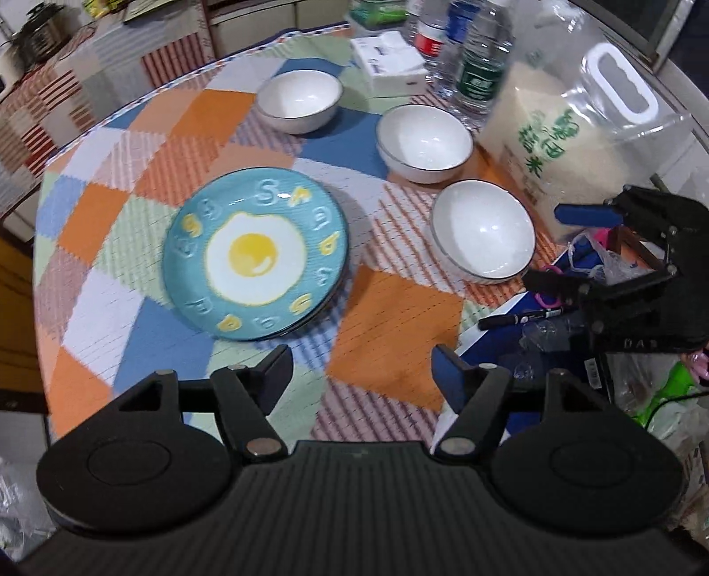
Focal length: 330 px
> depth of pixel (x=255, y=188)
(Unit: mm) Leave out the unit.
365
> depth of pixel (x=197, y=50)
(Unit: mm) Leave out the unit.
987
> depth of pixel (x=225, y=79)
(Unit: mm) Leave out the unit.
504
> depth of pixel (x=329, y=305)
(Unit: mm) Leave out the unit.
351
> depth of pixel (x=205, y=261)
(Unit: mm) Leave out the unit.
334
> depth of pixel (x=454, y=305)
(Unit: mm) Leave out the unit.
353
